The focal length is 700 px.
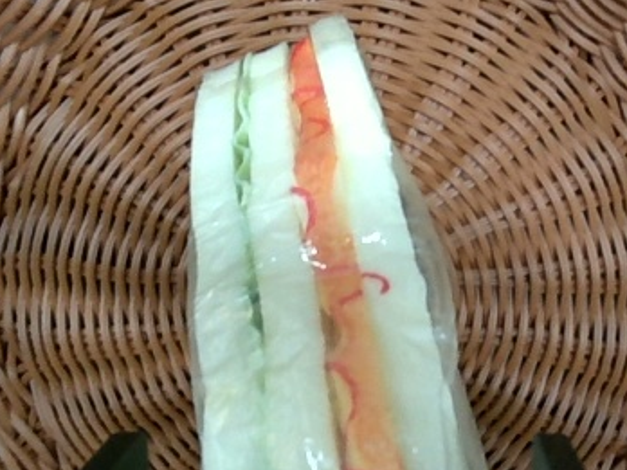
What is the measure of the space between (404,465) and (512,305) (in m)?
0.11

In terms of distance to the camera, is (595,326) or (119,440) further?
(595,326)

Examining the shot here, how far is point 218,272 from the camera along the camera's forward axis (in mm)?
154

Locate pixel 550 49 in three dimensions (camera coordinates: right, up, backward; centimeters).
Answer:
(7.4, 5.8, -21.0)

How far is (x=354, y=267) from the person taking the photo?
0.14 m

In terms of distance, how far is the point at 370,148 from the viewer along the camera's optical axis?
0.522 feet

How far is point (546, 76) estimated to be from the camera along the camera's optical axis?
0.21 meters

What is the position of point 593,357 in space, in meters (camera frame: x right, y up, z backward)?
(0.090, -0.040, -0.216)

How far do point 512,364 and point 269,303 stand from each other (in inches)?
4.41

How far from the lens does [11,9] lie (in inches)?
8.05

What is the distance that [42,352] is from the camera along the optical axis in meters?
0.24

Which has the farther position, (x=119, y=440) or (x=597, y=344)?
(x=597, y=344)

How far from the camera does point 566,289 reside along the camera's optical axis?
21.4 cm

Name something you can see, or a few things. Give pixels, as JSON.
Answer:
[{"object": "clear-wrapped sandwich", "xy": [325, 362]}]

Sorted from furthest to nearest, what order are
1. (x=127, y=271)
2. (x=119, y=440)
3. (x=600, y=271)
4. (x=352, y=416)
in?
(x=127, y=271)
(x=600, y=271)
(x=119, y=440)
(x=352, y=416)

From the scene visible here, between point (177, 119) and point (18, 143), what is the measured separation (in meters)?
0.05

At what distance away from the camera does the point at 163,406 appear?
239 millimetres

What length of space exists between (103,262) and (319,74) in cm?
10.2
